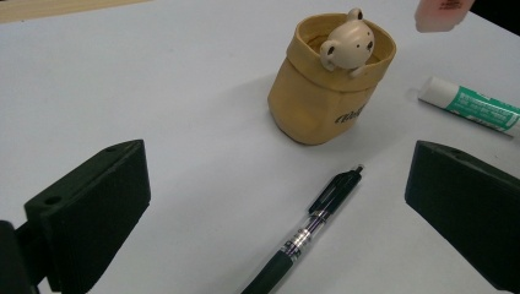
- the bear at pixel (348,43)_width: 2.6cm
- the bear at pixel (348,43) depth estimate: 14.6cm
